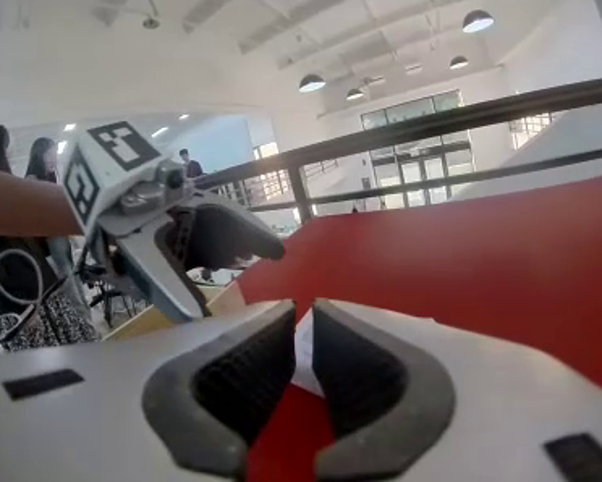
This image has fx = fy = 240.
### Camera-wise, the point at (450, 34) or the point at (165, 104), which is closer?
point at (165, 104)

### Would the point at (468, 253) be farther from the viewpoint than the point at (484, 63)? Answer yes or no.
No.

### closest to cam between the point at (408, 288) and the point at (127, 50)?
point at (408, 288)

### what is distance of the point at (109, 2) to the camera
Use m.
1.72

### distance the point at (468, 253) and the point at (109, 2)
Use m.
4.44

